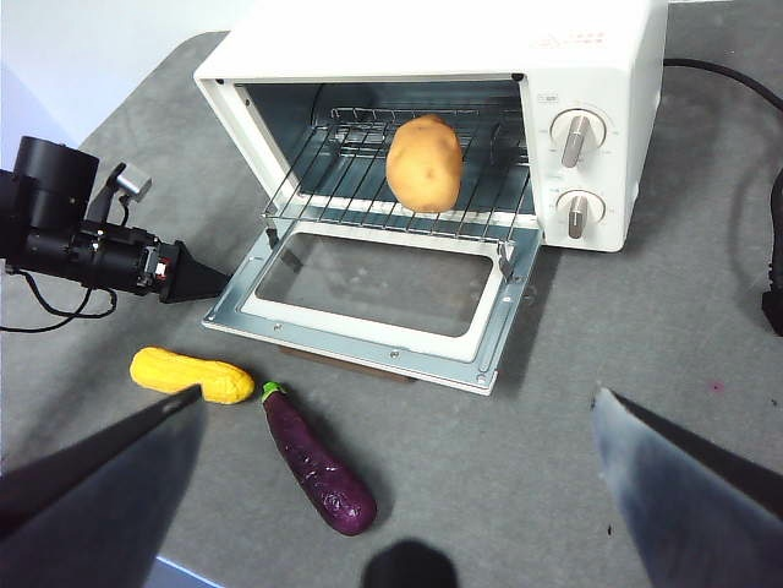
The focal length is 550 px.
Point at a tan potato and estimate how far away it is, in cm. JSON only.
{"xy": [425, 153], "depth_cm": 43.6}
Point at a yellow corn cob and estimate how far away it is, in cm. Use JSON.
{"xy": [162, 370], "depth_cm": 51.5}
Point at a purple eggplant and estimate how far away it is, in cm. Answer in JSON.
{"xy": [338, 495], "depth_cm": 39.7}
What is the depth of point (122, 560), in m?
0.096
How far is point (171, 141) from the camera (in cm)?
82.6
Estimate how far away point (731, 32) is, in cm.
63.4
